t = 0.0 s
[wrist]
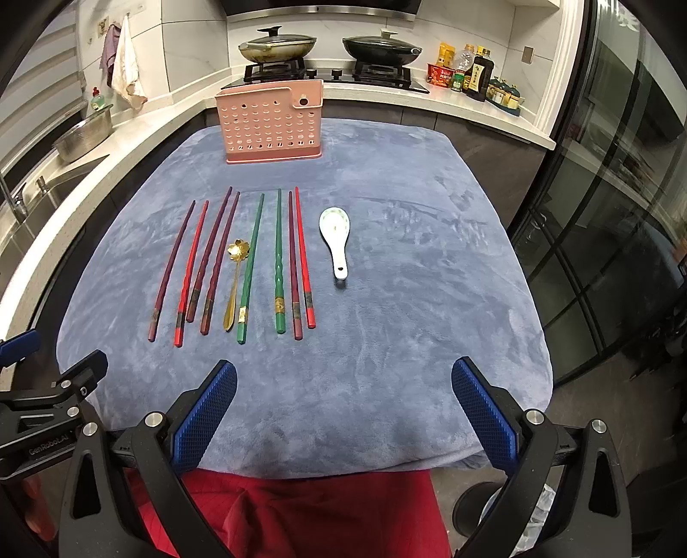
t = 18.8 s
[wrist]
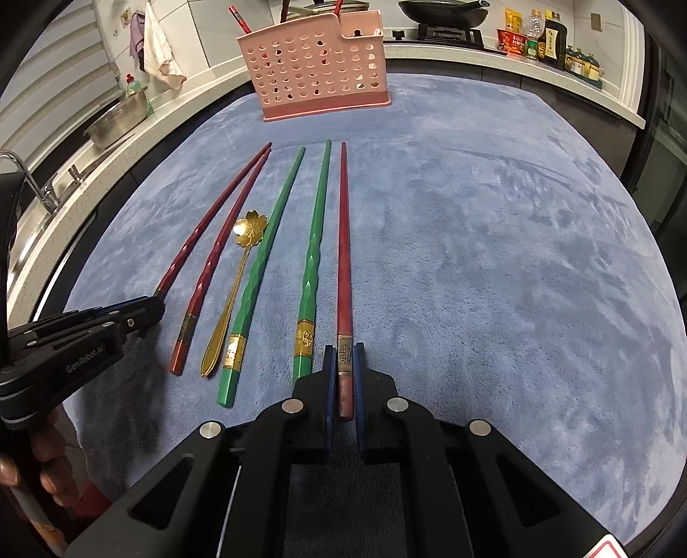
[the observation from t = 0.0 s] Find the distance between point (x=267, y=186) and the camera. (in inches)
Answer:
15.4 in
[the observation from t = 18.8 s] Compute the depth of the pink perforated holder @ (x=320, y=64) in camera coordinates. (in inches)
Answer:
9.5 in
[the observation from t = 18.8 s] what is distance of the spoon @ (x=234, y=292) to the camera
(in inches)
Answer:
6.2 in
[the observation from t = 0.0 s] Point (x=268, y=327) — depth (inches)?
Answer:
10.1 in
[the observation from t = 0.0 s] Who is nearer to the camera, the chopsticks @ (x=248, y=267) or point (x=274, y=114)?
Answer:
The chopsticks @ (x=248, y=267)
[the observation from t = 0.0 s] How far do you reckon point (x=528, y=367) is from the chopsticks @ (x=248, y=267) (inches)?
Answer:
13.3 in
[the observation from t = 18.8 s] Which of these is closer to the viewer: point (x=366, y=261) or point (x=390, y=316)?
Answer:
Point (x=390, y=316)
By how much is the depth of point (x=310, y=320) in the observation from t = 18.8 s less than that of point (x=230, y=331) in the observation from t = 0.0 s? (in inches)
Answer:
4.5 in
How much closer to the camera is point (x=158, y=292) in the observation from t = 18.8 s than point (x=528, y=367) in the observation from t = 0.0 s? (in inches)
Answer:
2.8 in
